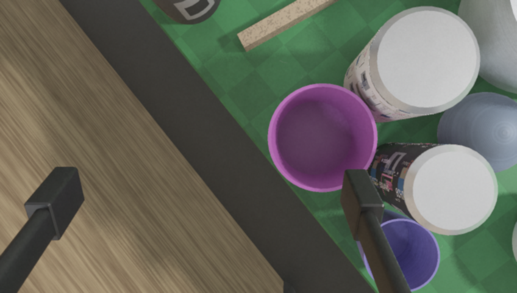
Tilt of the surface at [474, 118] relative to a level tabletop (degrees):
37
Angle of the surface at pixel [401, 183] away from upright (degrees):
1
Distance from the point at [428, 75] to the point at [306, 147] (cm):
14
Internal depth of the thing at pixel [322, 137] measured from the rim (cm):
9
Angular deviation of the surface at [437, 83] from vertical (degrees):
90
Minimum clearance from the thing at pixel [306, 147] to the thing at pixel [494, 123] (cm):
7
